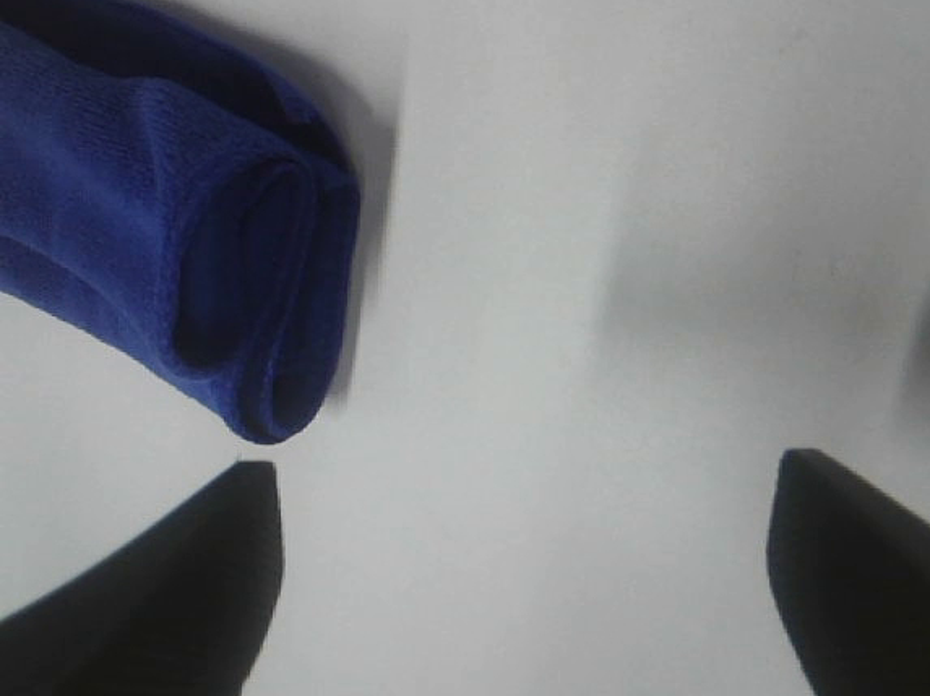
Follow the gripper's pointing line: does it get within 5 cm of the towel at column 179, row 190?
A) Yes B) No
B
